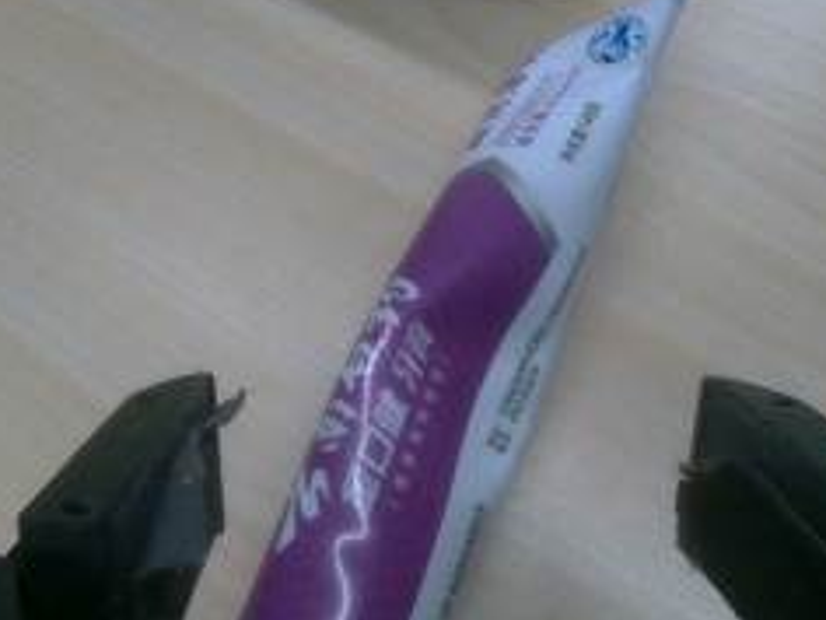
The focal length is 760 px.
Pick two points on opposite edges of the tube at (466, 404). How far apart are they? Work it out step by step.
Actual size ≈ 3.8 cm
Opposite edges: (350, 356), (531, 431)
Apparent size = √((531 - 350)² + (431 - 356)²) = 196 px
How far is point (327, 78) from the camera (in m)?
0.199
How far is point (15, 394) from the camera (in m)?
0.166
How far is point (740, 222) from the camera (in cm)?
17.6
